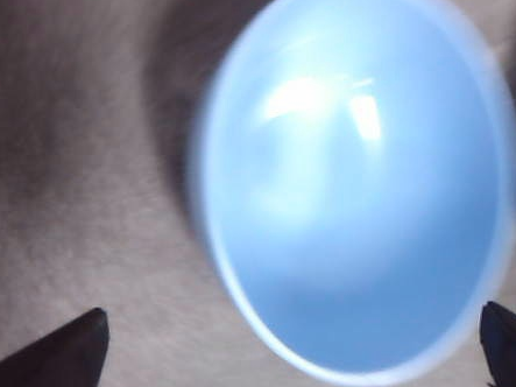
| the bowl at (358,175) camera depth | 0.234 m |
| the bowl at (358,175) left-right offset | right 0.026 m |
